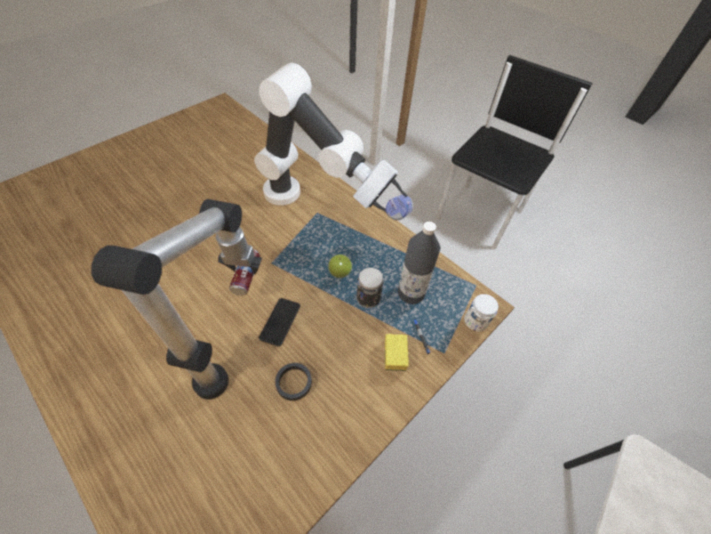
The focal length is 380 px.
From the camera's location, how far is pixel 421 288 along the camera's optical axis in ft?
3.71

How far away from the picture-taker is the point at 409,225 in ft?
7.78

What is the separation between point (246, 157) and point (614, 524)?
1.75m

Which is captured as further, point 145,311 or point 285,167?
point 285,167

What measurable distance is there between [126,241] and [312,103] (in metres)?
0.79

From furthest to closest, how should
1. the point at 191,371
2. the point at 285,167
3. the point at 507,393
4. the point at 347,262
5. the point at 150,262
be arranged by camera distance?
the point at 507,393 → the point at 285,167 → the point at 347,262 → the point at 191,371 → the point at 150,262

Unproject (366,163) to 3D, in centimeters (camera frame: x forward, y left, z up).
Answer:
(271.1, -7.9, 73.2)

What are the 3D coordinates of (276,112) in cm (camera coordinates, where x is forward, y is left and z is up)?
(110.9, 22.7, 44.6)

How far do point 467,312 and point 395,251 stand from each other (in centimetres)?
32.5

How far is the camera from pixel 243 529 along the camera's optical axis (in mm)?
843

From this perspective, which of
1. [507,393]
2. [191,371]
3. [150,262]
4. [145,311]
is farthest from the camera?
[507,393]

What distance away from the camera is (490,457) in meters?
1.60

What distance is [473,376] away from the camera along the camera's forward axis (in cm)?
180.9

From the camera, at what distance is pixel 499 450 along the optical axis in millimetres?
1621

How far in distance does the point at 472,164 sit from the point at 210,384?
166.3 cm

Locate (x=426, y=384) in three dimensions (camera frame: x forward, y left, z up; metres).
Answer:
(1.048, -0.193, -0.322)

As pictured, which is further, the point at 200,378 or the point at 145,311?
the point at 200,378

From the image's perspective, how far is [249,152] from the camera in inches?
63.55

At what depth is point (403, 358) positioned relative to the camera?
3.449 feet

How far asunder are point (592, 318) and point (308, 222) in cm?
161.0

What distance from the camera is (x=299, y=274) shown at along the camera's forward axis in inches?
49.26

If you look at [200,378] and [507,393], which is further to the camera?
[507,393]

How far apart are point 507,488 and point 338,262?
116.9 cm
